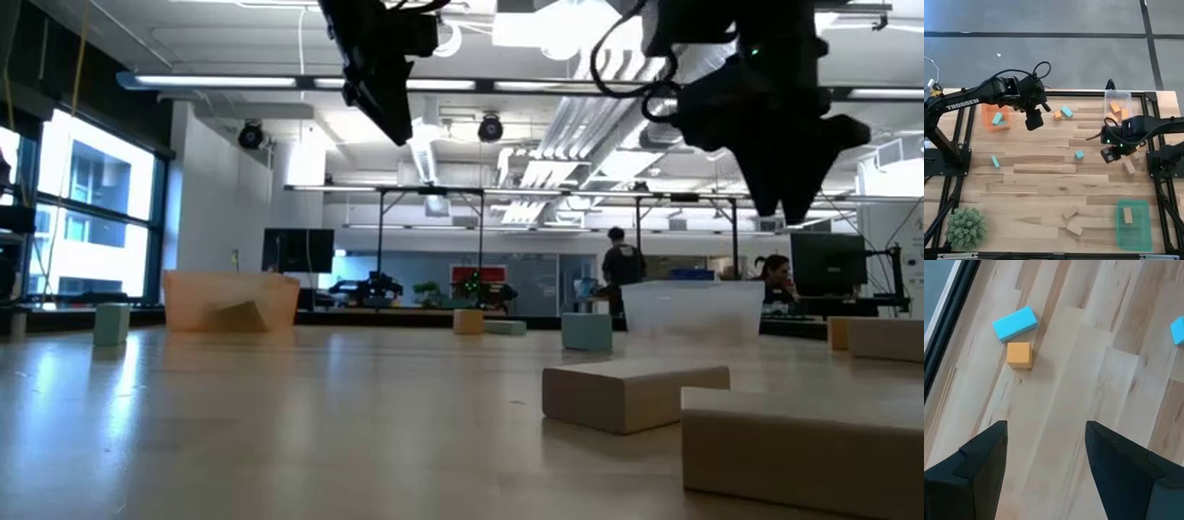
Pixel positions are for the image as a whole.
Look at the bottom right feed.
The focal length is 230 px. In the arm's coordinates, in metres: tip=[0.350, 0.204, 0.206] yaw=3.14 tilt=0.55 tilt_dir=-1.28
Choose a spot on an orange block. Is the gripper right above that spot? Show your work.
Orange block: pixel (1019, 354)
Going straight down, the gripper lands at: (1064, 433)
Gap right in the image ≈ -0.056 m
Gap up in the image ≈ 0.105 m
Image right, in the arm's axes = (cos(yaw), sin(yaw)) = (cos(3.14), sin(3.14)) = (-1.000, 0.002)
Image up, in the arm's axes = (-sin(yaw), cos(yaw)) = (-0.002, -1.000)
Move = gap right × image right + gap up × image up = -0.056 × (-1.000, 0.002) + 0.105 × (-0.002, -1.000) = (0.056, -0.105) m
Target = tip + move = (0.350, 0.204) + (0.056, -0.105) = (0.406, 0.099) m
Length of the move = √(0.056² + (-0.105)²) = 0.119 m
Lined up (within 0.02 m)? 0.119 ≥ 0.02, so no
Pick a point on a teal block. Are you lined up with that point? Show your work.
Teal block: pixel (1015, 322)
Going straight down, the gripper lands at: (1064, 433)
Gap right in the image ≈ -0.066 m
Gap up in the image ≈ 0.159 m
Image right, in the arm's axes = (cos(yaw), sin(yaw)) = (cos(3.14), sin(3.14)) = (-1.000, 0.002)
Image up, in the arm's axes = (-sin(yaw), cos(yaw)) = (-0.002, -1.000)
Move = gap right × image right + gap up × image up = -0.066 × (-1.000, 0.002) + 0.159 × (-0.002, -1.000) = (0.066, -0.159) m
Target = tip + move = (0.350, 0.204) + (0.066, -0.159) = (0.416, 0.045) m
Length of the move = √(0.066² + (-0.159)²) = 0.172 m
Lined up (within 0.02 m)? 0.172 ≥ 0.02, so no
